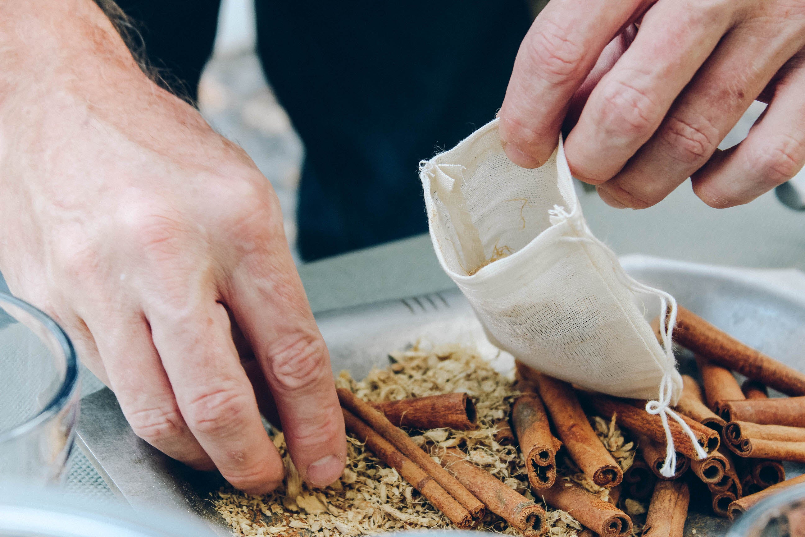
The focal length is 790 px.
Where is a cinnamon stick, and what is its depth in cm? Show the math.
Location: (411, 451)
Edges: (339, 388), (482, 512)
Size in the image = √((482 - 339)² + (512 - 388)²) = 189 px
Real size ≈ 6.8 cm
Distance = focal length × real size / size in the image = 790 × 6.8 / 189 = 28.4 cm
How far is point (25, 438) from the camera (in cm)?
15.6
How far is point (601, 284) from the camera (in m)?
0.24
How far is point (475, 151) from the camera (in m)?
0.27
